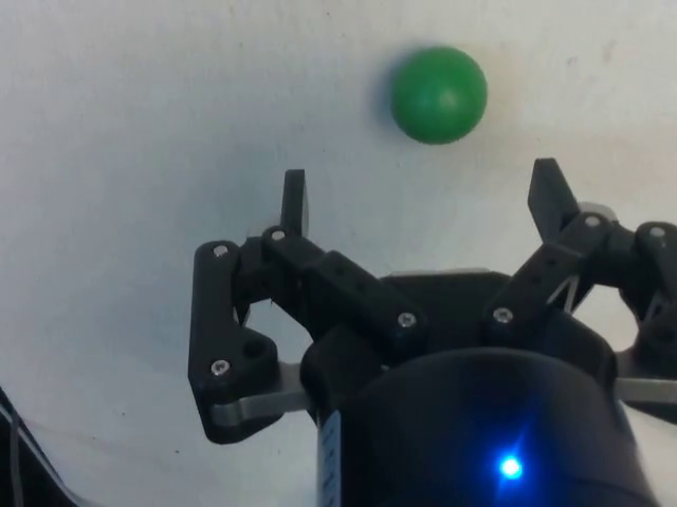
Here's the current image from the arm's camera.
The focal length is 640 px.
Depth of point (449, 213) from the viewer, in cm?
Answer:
~36.7 cm
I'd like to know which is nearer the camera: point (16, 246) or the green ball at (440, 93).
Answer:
the green ball at (440, 93)
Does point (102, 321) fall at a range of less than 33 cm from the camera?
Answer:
no
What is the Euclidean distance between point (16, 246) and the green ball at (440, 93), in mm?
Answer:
~281 mm
